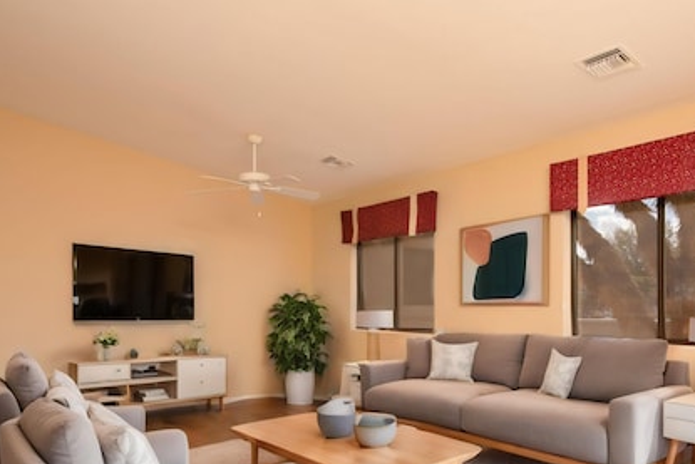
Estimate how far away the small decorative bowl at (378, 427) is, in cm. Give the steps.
Opposite edges: (354, 429), (397, 429)
Real size: about 22.5 cm
Size in the image = 397 - 354 = 43 px
Focal length: about 510 px
Depth = focal length * real size / size in the image = 510 * 22.5 / 43 = 266.9 cm
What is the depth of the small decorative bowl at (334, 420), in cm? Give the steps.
Opposite edges: (336, 396), (336, 438)
Real size: about 23.7 cm
Size in the image = 438 - 396 = 42 px
Depth = focal length * real size / size in the image = 510 * 23.7 / 42 = 287.8 cm
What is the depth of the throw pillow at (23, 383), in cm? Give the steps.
Opposite edges: (13, 354), (39, 398)
Real size: about 23.0 cm
Size in the image = sqrt((39 - 13)^2 + (398 - 354)^2) = 51 px
Depth = focal length * real size / size in the image = 510 * 23.0 / 51 = 230.0 cm
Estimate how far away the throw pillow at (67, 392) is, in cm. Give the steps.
Opposite edges: (48, 386), (88, 404)
Real size: about 18.5 cm
Size in the image = sqrt((88 - 48)^2 + (404 - 386)^2) = 44 px
Depth = focal length * real size / size in the image = 510 * 18.5 / 44 = 214.4 cm
